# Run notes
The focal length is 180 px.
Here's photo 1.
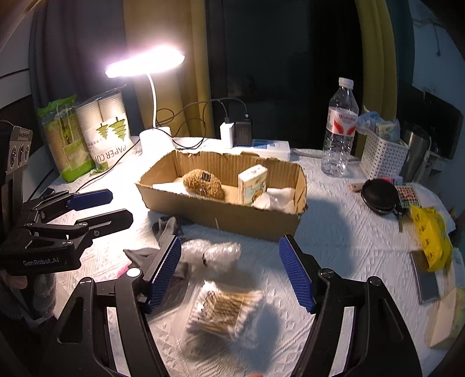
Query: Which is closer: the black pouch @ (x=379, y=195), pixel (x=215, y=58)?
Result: The black pouch @ (x=379, y=195), I think.
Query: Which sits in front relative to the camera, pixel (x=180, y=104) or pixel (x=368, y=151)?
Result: I'd say pixel (x=368, y=151).
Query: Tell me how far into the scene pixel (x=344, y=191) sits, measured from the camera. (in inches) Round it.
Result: I'd say 13 inches.
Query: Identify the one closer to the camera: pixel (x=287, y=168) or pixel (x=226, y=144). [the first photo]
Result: Pixel (x=287, y=168) is nearer the lens.
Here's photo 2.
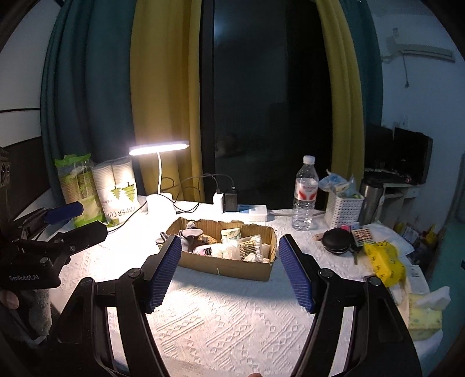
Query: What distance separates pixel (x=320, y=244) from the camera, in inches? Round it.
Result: 17 inches.
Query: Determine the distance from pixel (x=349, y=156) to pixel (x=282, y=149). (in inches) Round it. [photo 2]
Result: I get 17 inches.
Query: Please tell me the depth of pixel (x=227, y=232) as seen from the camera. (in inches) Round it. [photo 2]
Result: It's roughly 17 inches from the lens.
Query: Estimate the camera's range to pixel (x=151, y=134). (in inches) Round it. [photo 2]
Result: It's roughly 25 inches from the lens.
